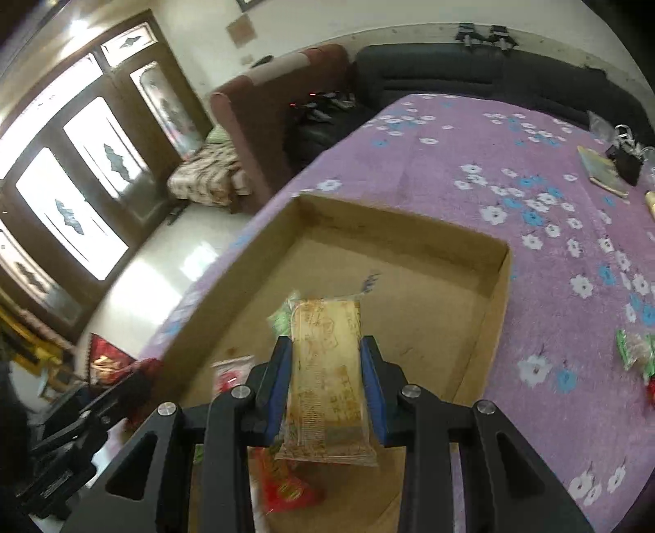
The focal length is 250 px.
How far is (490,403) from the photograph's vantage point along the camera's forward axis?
0.063 metres

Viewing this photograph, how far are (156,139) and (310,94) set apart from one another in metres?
2.116

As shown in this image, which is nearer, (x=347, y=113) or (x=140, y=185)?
(x=347, y=113)

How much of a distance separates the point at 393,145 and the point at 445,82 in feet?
3.558

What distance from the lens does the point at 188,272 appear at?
1.649 metres

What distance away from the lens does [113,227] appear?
197.1 cm

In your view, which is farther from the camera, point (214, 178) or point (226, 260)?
point (214, 178)

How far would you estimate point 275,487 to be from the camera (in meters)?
0.112

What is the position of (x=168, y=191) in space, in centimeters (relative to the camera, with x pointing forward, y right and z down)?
(238.8, -184.6, -100.0)

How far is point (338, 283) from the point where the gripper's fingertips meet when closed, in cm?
8.5

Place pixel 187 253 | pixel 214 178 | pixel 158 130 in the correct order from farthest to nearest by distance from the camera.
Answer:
1. pixel 158 130
2. pixel 187 253
3. pixel 214 178

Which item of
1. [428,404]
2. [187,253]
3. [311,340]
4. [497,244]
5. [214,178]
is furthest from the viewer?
[187,253]

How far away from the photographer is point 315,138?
3.470 ft

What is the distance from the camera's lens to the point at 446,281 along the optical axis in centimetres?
17.9

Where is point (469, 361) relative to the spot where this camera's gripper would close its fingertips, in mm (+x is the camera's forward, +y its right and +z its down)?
(10, 93, 18)

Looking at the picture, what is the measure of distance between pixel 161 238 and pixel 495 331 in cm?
277.4

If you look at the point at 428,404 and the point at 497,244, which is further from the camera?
the point at 497,244

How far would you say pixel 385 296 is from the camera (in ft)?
0.616

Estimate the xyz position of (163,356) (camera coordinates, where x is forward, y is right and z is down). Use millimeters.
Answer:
(173, -138, 68)

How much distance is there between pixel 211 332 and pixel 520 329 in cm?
25.4

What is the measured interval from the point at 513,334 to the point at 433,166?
21.9 cm

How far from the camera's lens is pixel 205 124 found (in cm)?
243.7

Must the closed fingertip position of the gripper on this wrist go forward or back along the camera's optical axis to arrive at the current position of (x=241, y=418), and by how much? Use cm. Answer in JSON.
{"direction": "back", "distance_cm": 6.2}

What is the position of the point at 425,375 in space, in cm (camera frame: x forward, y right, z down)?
(14.5, 6.4, 6.3)

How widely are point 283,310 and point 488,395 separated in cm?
16.0

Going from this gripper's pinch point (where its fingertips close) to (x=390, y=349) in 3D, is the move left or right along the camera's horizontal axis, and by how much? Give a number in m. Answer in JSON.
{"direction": "right", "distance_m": 0.043}

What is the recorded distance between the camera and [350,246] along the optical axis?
22.9 centimetres
